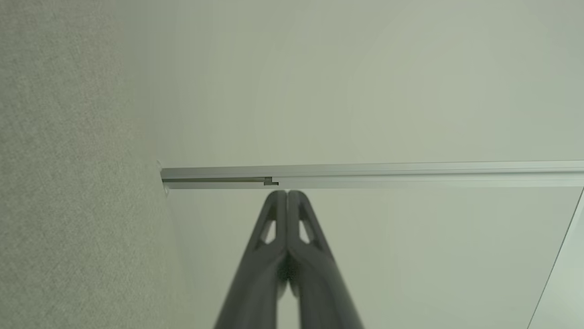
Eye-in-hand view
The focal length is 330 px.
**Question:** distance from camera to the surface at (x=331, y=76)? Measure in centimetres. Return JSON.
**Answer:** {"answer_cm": 60.5}

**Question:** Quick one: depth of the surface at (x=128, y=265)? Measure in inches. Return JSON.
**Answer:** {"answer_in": 11.9}

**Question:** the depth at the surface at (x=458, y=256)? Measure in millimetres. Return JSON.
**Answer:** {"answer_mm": 746}

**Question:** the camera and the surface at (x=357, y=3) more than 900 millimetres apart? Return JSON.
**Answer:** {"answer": false}

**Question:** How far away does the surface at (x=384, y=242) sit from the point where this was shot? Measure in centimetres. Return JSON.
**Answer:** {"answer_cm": 73.4}

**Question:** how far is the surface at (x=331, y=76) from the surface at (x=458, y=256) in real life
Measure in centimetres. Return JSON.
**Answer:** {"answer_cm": 50.7}

